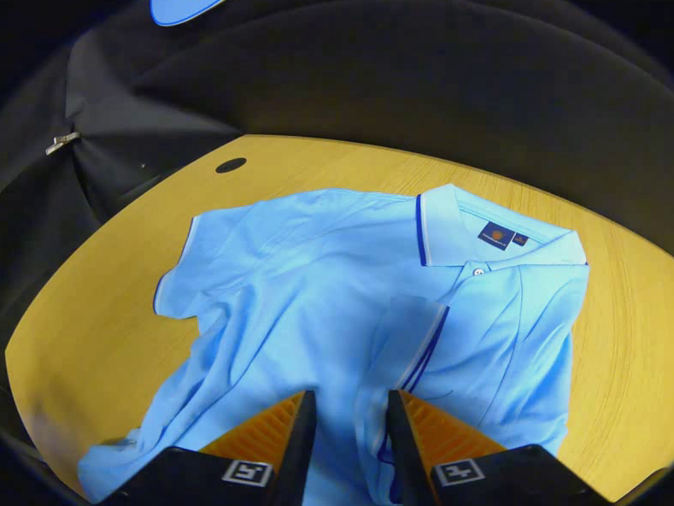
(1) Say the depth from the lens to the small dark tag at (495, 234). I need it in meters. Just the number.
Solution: 0.231
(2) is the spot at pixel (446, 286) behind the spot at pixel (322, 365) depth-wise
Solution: yep
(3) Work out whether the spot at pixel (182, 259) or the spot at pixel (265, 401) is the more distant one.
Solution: spot at pixel (182, 259)
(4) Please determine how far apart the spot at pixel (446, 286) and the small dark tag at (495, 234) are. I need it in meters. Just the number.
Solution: 0.095
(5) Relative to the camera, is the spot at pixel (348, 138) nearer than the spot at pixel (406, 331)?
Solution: nope
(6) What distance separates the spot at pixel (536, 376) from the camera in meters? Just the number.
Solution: 0.121
